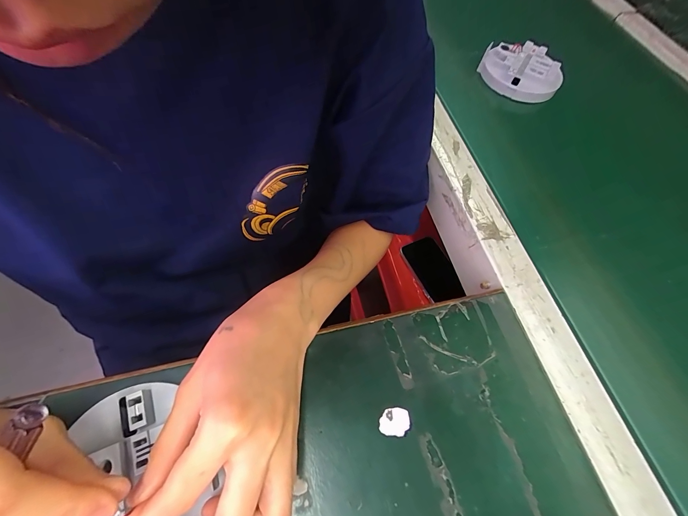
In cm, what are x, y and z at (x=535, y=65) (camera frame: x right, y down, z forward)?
(25.1, -25.2, 38.8)

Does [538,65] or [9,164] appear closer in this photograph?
[9,164]

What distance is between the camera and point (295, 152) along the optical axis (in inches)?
8.45

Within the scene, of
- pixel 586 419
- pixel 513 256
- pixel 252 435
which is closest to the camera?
pixel 252 435

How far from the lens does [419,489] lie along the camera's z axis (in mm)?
189

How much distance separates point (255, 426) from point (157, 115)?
0.18 meters

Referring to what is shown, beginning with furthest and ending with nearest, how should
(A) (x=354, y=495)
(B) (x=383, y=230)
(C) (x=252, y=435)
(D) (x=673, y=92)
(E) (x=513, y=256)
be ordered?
1. (D) (x=673, y=92)
2. (B) (x=383, y=230)
3. (E) (x=513, y=256)
4. (A) (x=354, y=495)
5. (C) (x=252, y=435)

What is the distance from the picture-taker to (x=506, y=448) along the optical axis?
0.666 ft

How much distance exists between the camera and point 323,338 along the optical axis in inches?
8.92

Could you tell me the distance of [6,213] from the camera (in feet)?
0.56

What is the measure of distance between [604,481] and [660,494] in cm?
3.4

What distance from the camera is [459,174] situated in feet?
1.01

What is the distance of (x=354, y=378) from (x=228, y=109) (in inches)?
7.93

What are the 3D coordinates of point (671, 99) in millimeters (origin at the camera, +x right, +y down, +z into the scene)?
(510, -247, 462)

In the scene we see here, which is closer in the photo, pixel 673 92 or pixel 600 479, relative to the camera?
pixel 600 479

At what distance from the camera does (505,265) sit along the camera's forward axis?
26.3 cm

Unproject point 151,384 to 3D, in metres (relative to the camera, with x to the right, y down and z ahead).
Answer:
(-0.127, 0.084, 0.195)

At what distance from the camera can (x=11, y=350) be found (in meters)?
0.87

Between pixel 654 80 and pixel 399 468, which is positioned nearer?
pixel 399 468

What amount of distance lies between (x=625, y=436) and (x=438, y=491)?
0.465 feet

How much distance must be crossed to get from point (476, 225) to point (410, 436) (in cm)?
19.0

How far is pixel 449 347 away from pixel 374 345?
0.193 ft

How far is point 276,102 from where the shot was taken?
0.627 feet
